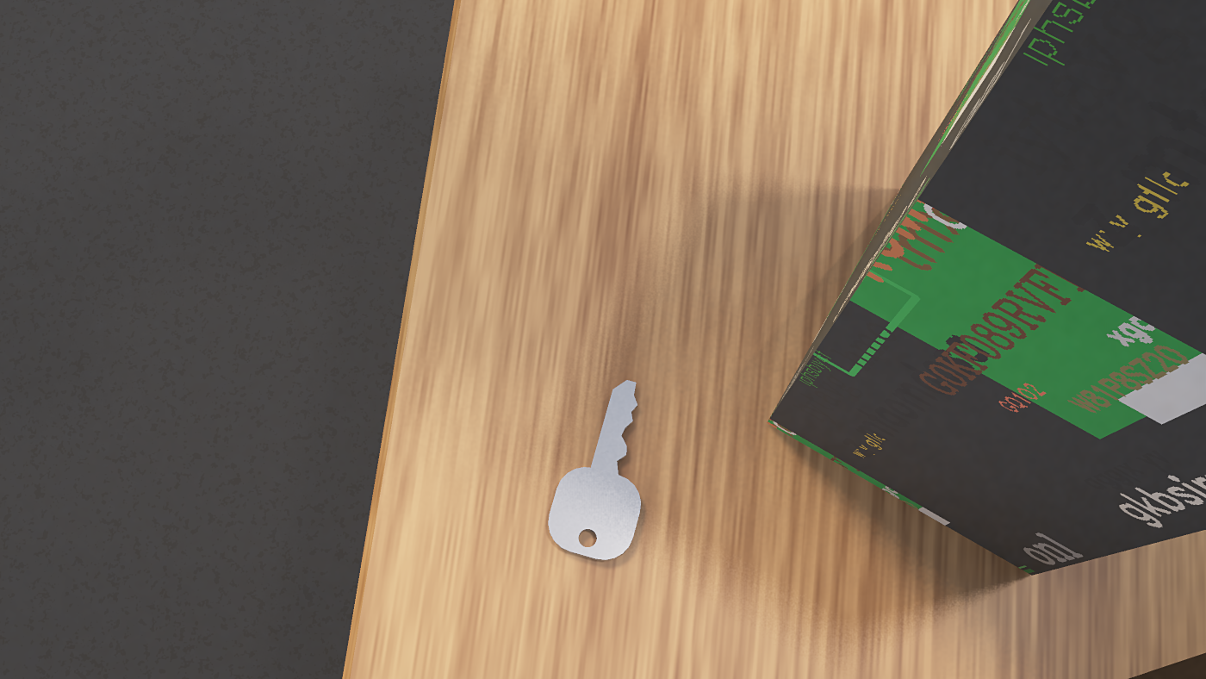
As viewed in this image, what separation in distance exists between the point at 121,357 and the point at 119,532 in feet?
0.43

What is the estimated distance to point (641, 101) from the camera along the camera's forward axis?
30.3cm

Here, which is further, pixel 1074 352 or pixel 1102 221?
pixel 1074 352

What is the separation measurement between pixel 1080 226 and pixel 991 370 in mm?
51

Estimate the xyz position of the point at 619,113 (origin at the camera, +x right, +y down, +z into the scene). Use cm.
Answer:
(0.4, -5.5, 30.2)

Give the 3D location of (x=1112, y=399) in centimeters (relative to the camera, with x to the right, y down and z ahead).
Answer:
(7.1, 0.8, 17.3)

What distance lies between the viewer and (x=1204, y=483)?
181mm

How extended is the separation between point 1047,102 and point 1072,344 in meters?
0.05

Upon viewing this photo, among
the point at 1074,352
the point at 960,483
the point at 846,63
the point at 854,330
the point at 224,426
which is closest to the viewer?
the point at 1074,352

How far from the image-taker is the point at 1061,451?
0.657 ft

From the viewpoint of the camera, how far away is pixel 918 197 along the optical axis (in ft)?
0.50

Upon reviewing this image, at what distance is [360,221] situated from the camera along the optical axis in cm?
97.3

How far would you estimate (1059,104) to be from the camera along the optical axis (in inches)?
4.80

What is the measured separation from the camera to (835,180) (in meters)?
0.30

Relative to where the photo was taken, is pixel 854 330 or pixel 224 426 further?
pixel 224 426

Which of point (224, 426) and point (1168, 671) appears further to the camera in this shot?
point (224, 426)

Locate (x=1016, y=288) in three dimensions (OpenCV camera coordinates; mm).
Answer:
(53, -7, 160)

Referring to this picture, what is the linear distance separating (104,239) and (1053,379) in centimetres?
91.2

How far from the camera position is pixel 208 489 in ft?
3.00

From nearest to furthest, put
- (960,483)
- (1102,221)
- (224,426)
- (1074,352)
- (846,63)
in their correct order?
1. (1102,221)
2. (1074,352)
3. (960,483)
4. (846,63)
5. (224,426)

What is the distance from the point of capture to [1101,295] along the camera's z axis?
15.0 centimetres

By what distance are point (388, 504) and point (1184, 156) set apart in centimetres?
19.5

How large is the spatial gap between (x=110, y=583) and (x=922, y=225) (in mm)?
856
